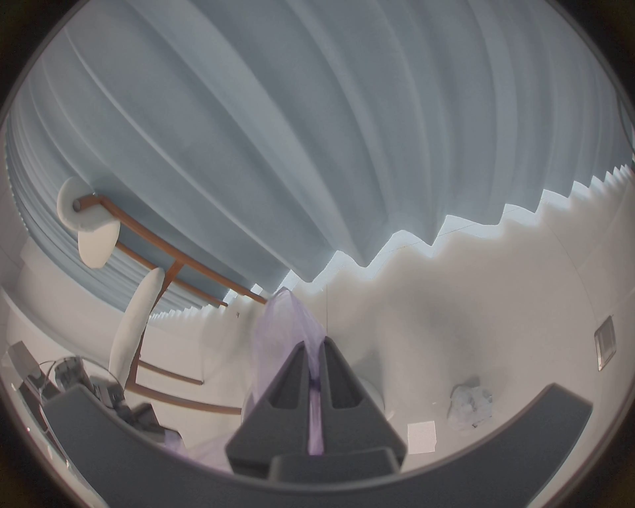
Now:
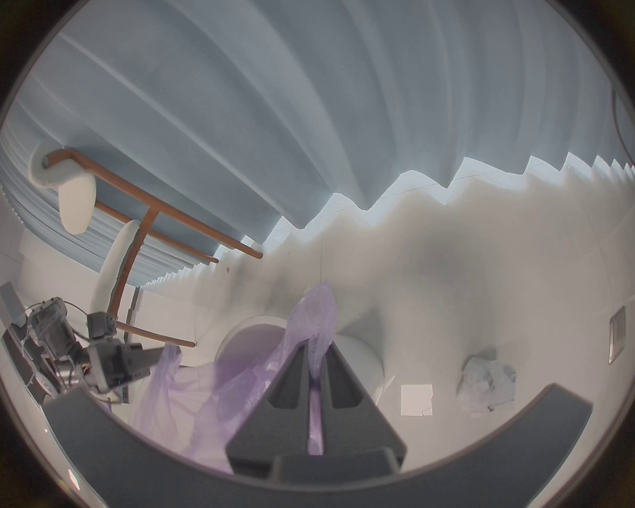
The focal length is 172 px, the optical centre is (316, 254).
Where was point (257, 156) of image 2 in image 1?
[274, 226]
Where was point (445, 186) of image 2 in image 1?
[430, 243]
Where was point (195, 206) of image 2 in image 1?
[215, 259]
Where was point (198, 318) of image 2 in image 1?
[206, 358]
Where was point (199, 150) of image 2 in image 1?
[222, 213]
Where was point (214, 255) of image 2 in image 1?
[224, 299]
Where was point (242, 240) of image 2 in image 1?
[252, 288]
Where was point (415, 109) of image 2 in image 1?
[403, 186]
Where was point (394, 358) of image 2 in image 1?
[392, 391]
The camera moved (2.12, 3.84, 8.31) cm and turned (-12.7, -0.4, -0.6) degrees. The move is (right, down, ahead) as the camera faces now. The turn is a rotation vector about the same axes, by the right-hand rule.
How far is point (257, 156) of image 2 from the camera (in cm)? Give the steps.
In image 1: (274, 226)
Lens distortion: too large to triangulate
Depth by eye: about 32.2 cm
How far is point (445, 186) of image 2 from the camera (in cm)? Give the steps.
In image 1: (430, 243)
Lens distortion: too large to triangulate
Depth by eye: about 34.1 cm
